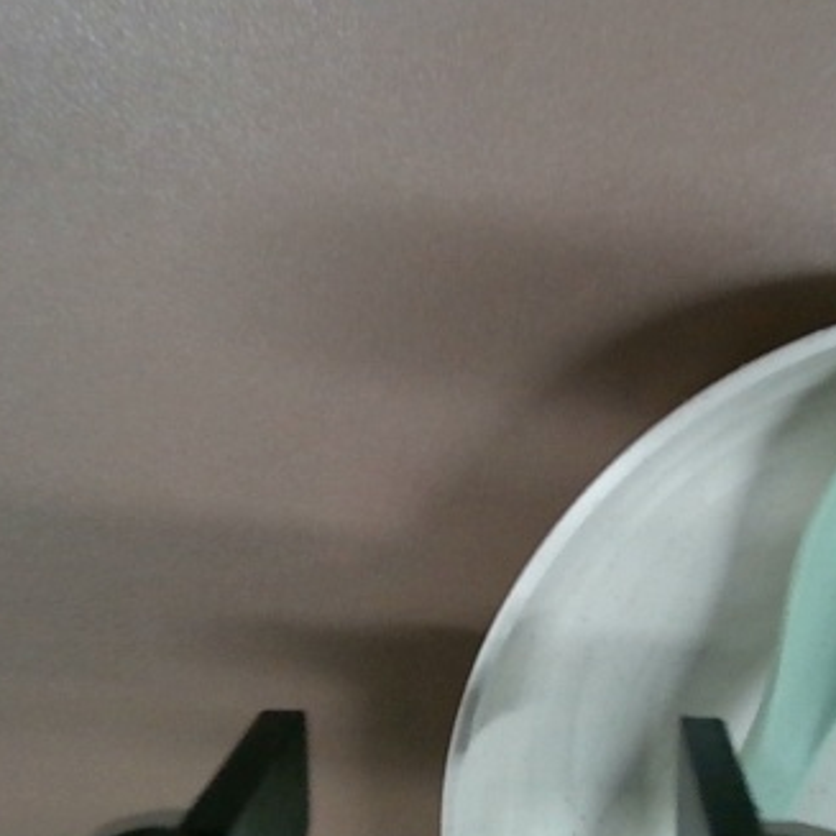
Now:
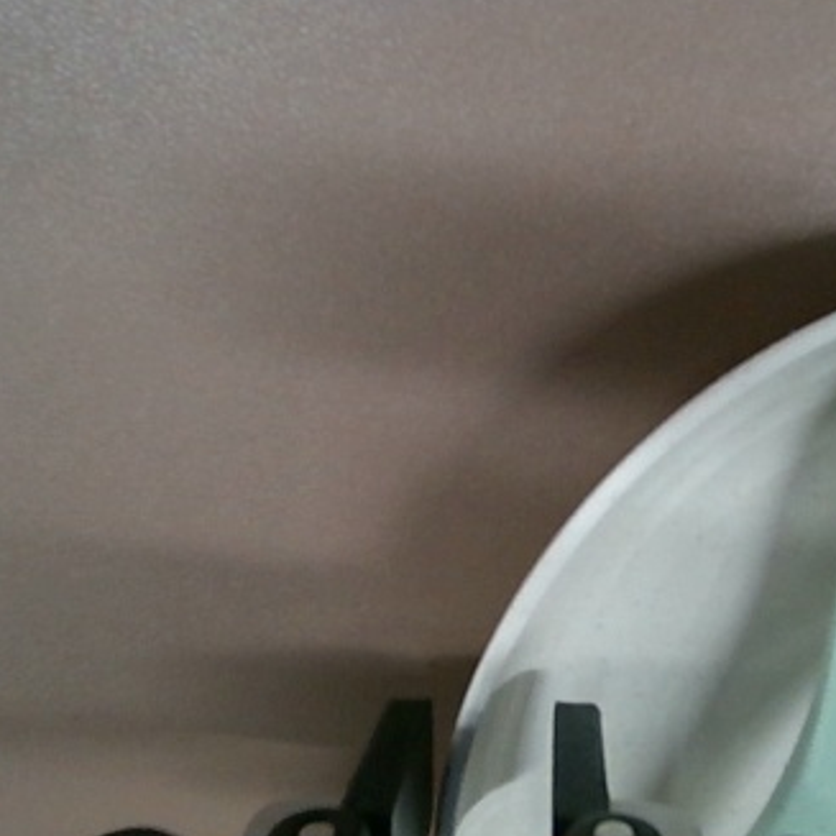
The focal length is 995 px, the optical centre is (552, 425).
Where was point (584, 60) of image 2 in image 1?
[571, 135]
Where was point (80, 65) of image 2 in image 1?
[148, 140]
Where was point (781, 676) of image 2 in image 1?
[743, 662]
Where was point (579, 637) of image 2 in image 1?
[567, 627]
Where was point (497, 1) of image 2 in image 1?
[498, 87]
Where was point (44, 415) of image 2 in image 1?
[110, 434]
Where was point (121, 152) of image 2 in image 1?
[181, 212]
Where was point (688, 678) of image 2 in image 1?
[663, 664]
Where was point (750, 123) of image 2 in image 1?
[711, 188]
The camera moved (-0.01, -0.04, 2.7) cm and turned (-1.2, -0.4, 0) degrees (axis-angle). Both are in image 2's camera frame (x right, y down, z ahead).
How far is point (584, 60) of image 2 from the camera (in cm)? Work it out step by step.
In image 1: (571, 135)
Lens distortion: small
Without the rotation = (571, 135) rotated by (1.2, 0.4, 0) degrees = (578, 112)
Disparity in y = 112 - 60 = 52 px
Pixels from centre = 112 - 425 = -313 px
Depth = (focal length * move down - pixels from centre * move ahead) / disparity = (995 * (-0.04) - (-313) * 2.7) / 52 = (-39.8 - (-845.1)) / 52 = 805.3 / 52 = 15.5 cm
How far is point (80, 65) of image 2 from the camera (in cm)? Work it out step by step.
In image 1: (148, 140)
Lens distortion: small
Without the rotation = (148, 140) rotated by (1.2, 0.4, 0) degrees = (154, 118)
Disparity in x = 154 - 80 = 74 px
Pixels from centre = 154 - 552 = -398 px
Depth = (focal length * move right - pixels from centre * move ahead) / disparity = (995 * (-0.01) - (-398) * 2.7) / 74 = (-9.95 - (-1074.6)) / 74 = 1064.65 / 74 = 14.4 cm
